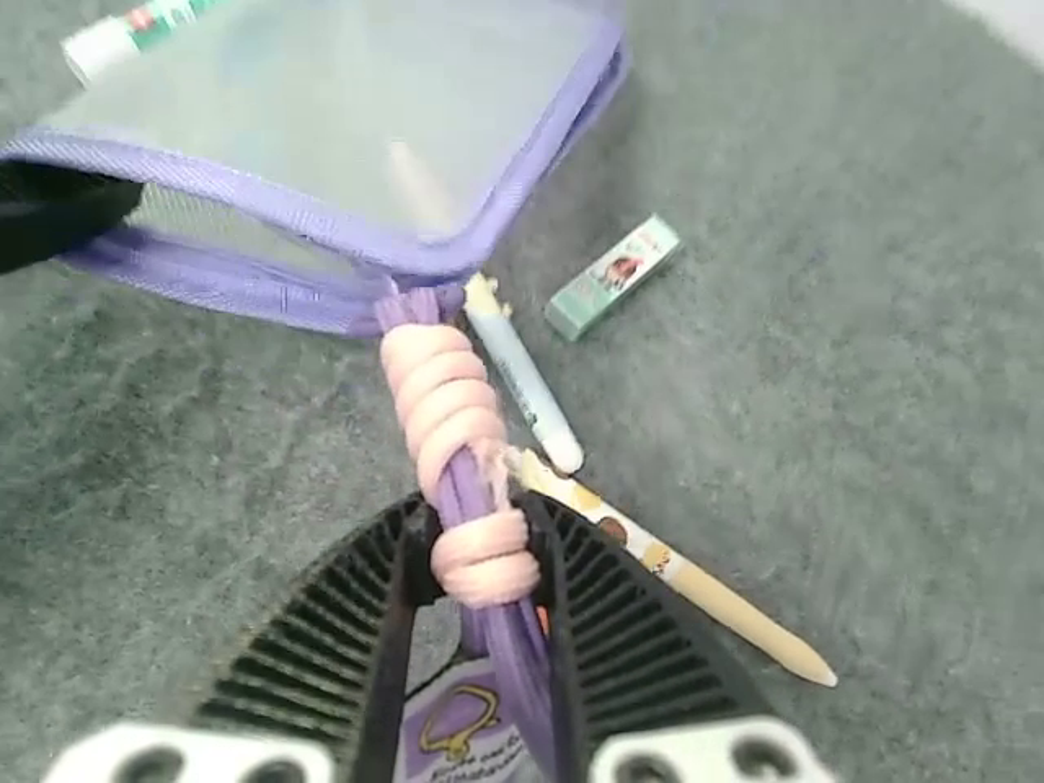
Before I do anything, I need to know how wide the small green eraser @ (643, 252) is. About 18 millimetres
